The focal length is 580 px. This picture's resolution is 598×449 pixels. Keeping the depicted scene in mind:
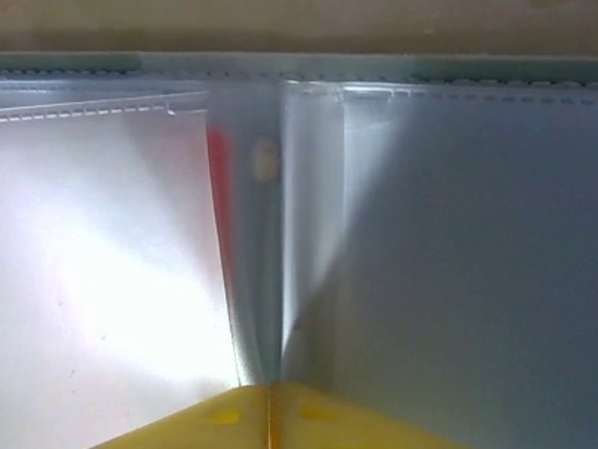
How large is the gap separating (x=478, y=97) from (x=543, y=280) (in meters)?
0.026

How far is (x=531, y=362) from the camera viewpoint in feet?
0.270

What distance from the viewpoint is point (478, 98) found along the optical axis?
7.6 centimetres

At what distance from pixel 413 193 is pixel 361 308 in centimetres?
1.9

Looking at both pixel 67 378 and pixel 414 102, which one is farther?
pixel 67 378

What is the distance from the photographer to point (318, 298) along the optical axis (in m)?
0.090

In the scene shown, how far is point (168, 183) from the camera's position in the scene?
0.090 meters

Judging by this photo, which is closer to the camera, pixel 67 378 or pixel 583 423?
pixel 583 423

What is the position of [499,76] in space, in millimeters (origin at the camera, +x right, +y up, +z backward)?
(26, 20, -77)

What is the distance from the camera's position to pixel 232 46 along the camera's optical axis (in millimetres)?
89

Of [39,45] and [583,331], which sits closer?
[583,331]

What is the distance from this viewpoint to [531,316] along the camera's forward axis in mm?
80

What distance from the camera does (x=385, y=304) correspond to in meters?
0.087

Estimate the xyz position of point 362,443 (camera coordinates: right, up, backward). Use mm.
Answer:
(8, -27, -73)

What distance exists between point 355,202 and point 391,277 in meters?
0.012

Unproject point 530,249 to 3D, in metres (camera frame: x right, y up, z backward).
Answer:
(0.030, -0.003, -0.078)

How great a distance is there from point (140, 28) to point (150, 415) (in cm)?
6.9

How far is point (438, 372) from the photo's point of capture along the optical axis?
8.7 centimetres

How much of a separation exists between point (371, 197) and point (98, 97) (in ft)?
0.160

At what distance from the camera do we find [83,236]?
9.9 centimetres

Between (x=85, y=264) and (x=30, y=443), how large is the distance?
0.044m
